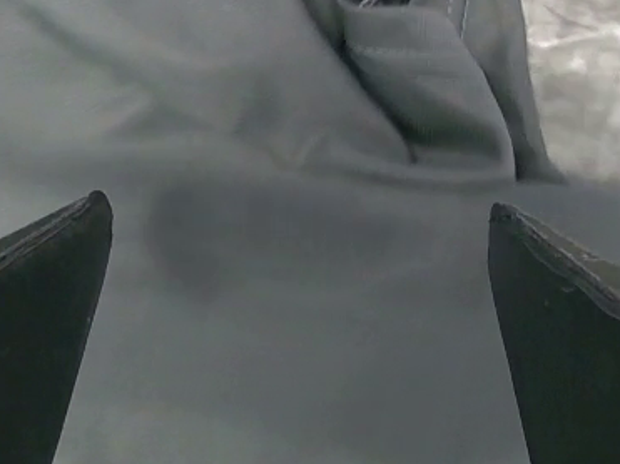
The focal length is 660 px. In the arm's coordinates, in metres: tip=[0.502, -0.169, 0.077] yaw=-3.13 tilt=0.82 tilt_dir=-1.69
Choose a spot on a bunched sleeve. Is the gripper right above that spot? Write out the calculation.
Bunched sleeve: at (418, 0)
Going straight down, the gripper lands at: (282, 186)
Gap right in the picture ≈ 0.039 m
Gap up in the picture ≈ 0.055 m
Picture right, in the arm's axes = (cos(yaw), sin(yaw)) = (cos(-3.13), sin(-3.13)) = (-1.000, -0.012)
Picture up, in the arm's axes = (-sin(yaw), cos(yaw)) = (0.012, -1.000)
Move = gap right × picture right + gap up × picture up = 0.039 × (-1.000, -0.012) + 0.055 × (0.012, -1.000) = (-0.038, -0.055) m
Goal = tip + move = (0.502, -0.169) + (-0.038, -0.055) = (0.464, -0.224) m
Length of the move = √((-0.038)² + (-0.055)²) = 0.067 m
Lined up (within 0.02 m)? 0.067 ≥ 0.02, so no
